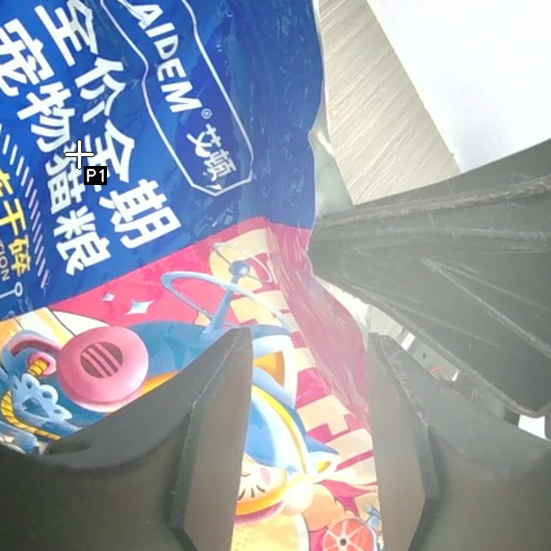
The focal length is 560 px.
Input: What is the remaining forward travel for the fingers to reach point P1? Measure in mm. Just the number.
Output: 54
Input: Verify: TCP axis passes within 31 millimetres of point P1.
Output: no
